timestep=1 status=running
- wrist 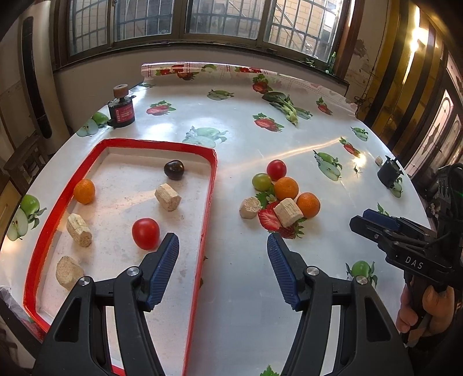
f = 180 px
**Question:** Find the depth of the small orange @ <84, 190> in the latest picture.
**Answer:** approximately 18.8 cm

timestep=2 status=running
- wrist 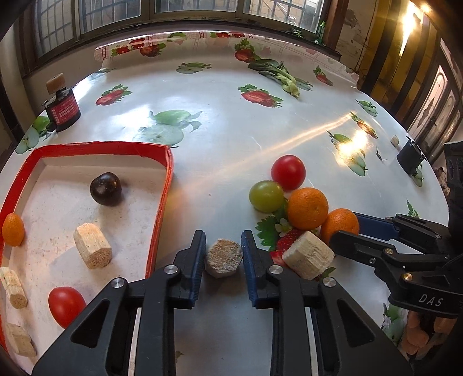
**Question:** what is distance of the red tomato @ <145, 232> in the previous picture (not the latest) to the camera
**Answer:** approximately 16.7 cm

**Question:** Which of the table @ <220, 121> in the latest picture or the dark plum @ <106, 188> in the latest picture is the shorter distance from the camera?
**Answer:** the dark plum

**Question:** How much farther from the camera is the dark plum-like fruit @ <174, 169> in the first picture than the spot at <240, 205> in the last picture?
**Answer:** 9.1 cm

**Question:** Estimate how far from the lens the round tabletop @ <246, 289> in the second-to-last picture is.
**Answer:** approximately 16.8 cm

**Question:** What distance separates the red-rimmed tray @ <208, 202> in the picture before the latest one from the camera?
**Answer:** approximately 22.2 cm

